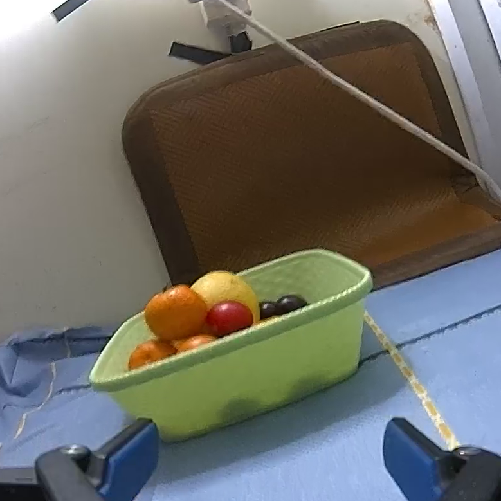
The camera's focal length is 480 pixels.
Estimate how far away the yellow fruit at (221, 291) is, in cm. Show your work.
True span ~ 4.9 cm
Opposite edges: (192, 285), (257, 299)
Span in pixels = sqrt((257 - 192)**2 + (299 - 285)**2) = 66 px
Distance = focal length * true span / span in pixels = 480 * 4.9 / 66 = 35.6 cm
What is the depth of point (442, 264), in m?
0.425
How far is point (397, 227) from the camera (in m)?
0.520
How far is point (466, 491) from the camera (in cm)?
7.6
